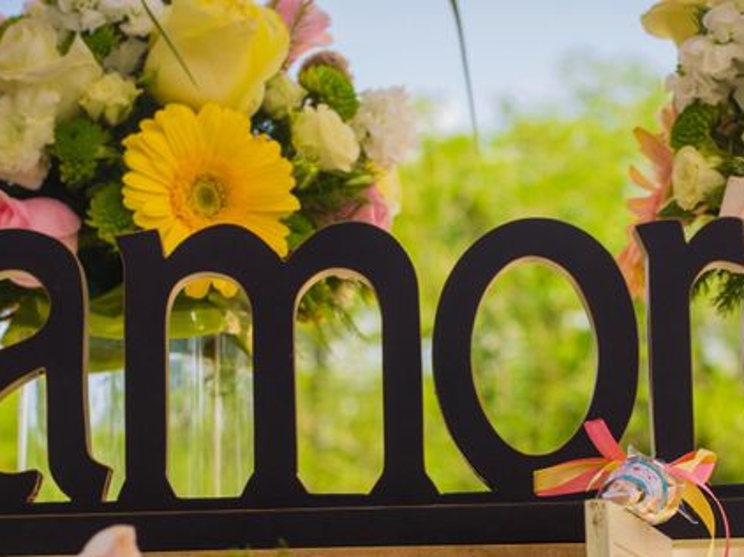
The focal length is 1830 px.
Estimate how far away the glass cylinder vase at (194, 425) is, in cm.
219.1
